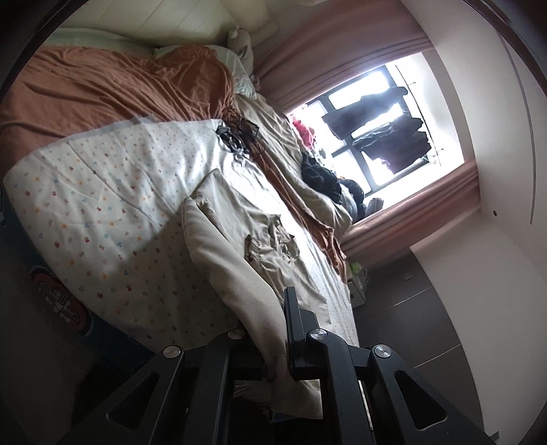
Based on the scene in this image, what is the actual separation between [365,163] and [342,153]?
35.9 centimetres

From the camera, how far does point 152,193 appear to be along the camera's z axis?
1.067ft

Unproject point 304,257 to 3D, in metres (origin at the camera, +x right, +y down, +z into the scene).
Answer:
(0.136, 0.086, 0.938)

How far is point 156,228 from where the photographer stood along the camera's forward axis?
30.8 centimetres

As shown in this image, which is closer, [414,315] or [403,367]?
[403,367]

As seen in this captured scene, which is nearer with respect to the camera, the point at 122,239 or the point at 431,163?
the point at 122,239

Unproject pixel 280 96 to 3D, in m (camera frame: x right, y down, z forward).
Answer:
(0.044, -1.144, 1.413)

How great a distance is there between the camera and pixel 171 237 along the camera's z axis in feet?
1.083

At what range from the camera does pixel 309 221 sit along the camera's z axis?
4.001 feet

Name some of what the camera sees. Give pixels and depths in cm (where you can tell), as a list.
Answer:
- bed [103, 205]: 22.5 cm
- big beige cloth [239, 246]

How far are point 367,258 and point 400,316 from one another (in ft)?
2.397

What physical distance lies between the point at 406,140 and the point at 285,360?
2.497m

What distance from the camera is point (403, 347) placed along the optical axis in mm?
1366

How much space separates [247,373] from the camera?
6.6 cm

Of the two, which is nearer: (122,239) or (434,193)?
(122,239)

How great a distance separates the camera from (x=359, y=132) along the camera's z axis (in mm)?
2266

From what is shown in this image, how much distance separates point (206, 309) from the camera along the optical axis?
303 mm

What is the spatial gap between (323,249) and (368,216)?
39.69 inches
